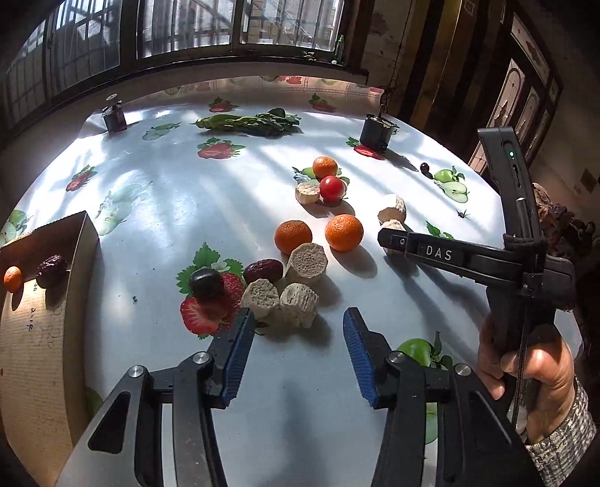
How broad is the red tomato seen at (332, 188)?
2.9 cm
Along the viewing direction, how far away is the red tomato seen at (332, 188)?
24.6 cm
